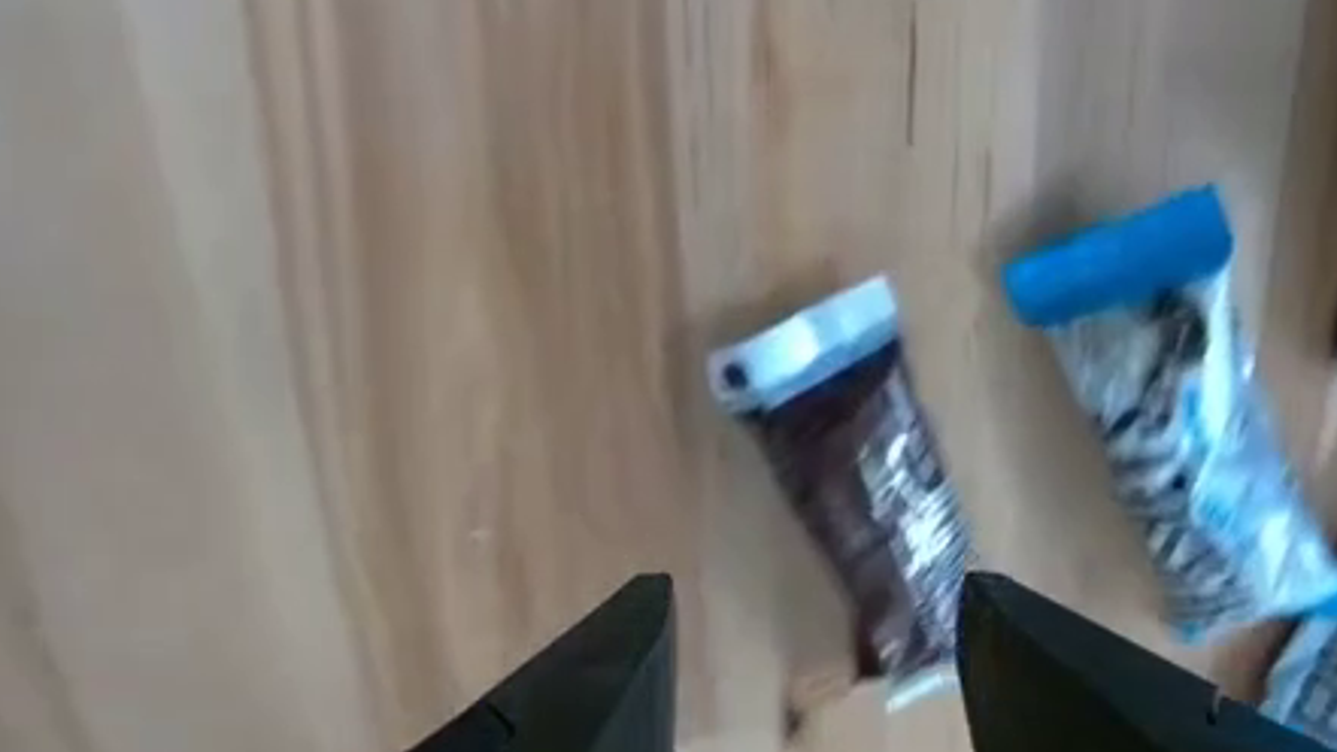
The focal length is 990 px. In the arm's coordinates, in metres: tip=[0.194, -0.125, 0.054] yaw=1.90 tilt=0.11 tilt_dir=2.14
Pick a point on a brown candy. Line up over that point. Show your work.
Brown candy: pixel (859, 520)
Where the gripper would land: (765, 441)
Gap right in the picture ~ 0.016 m
Gap up in the picture ~ -0.015 m
Picture right, in the arm's axes = (cos(yaw), sin(yaw)) = (cos(1.90), sin(1.90)) = (-0.323, 0.946)
Picture up, in the arm's axes = (-sin(yaw), cos(yaw)) = (-0.946, -0.323)
Move = gap right * picture right + gap up * picture up = 0.016 * (-0.323, 0.946) + (-0.015) * (-0.946, -0.323) = (0.009, 0.020) m
Goal = tip + move = (0.194, -0.125) + (0.009, 0.020) = (0.203, -0.105) m
Length of the move = sqrt(0.009**2 + 0.020**2) = 0.022 m
Lined up to begin with (within 0.02 m)? 0.022 >= 0.02, so no
